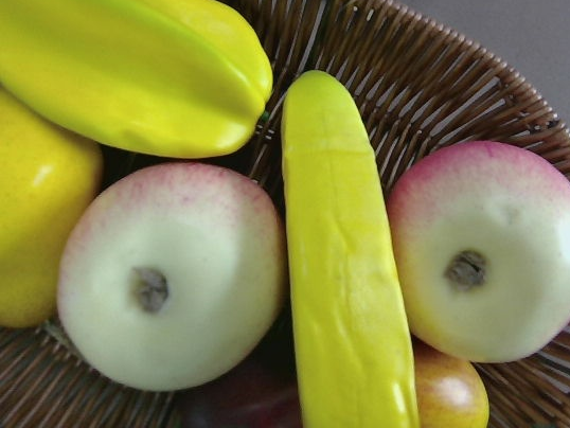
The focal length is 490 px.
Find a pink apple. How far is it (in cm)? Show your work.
Pixel: (493, 227)
Endpoints: (474, 142), (517, 358)
Apparent size = sqrt((517 - 474)^2 + (358 - 142)^2) = 220 px
Real size: about 7.5 cm
Distance from the camera = focal length * real size / apparent size = 490 * 7.5 / 220 = 16.7 cm
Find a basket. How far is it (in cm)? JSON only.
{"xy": [429, 89], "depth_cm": 21.5}
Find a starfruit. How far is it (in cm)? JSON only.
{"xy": [135, 61], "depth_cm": 16.4}
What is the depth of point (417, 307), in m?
0.163
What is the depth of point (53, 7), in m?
0.158
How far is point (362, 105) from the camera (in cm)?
22.7
